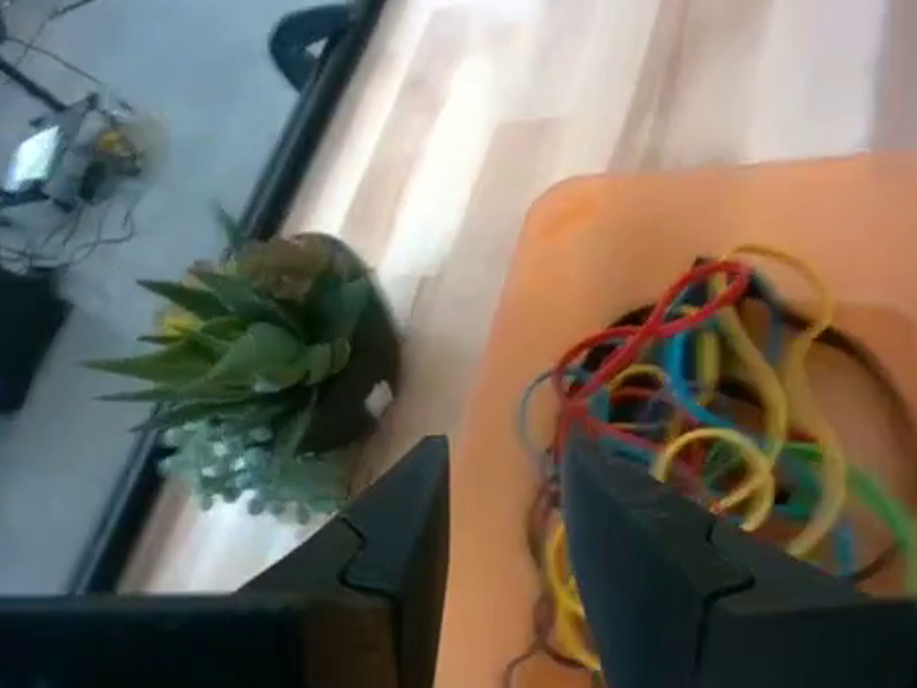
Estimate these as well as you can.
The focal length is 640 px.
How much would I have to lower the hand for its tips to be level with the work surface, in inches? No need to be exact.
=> 5 inches
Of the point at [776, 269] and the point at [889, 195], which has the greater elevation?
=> the point at [889, 195]
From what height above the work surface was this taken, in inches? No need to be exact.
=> 9 inches
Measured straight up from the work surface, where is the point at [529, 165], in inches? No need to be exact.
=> 0 inches
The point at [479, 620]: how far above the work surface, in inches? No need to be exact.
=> 1 inch
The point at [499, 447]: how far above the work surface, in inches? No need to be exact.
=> 2 inches
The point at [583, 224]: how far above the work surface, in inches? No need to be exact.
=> 2 inches
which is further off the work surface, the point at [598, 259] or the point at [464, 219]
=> the point at [598, 259]
